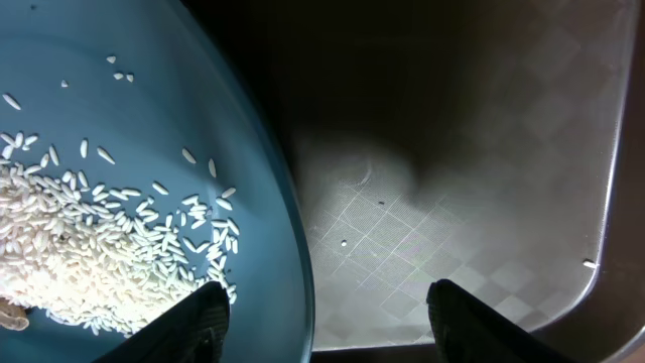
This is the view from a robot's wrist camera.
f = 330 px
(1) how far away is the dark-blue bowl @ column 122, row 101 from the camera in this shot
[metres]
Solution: 0.108 metres.
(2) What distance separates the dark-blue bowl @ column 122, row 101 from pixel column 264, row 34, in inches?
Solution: 2.1 inches.
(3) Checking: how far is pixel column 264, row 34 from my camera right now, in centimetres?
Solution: 9.7 centimetres.
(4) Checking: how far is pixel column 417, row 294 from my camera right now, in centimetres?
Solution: 13.1 centimetres.
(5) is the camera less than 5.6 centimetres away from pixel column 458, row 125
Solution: No.
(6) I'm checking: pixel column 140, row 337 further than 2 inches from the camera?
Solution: Yes.
